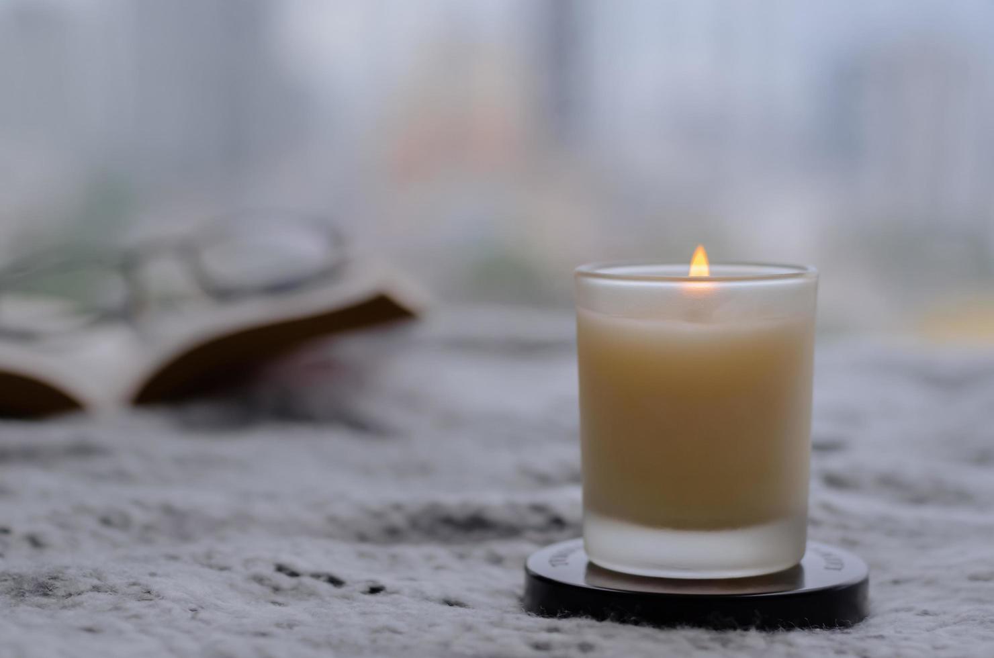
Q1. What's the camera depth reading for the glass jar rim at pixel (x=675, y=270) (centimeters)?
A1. 53.6

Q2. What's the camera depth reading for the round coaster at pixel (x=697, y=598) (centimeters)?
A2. 46.6

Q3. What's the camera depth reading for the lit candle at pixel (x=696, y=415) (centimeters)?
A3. 47.9

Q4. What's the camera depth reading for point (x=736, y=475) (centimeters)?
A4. 47.9

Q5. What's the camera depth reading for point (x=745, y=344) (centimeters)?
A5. 47.9

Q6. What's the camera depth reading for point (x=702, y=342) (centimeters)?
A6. 47.8

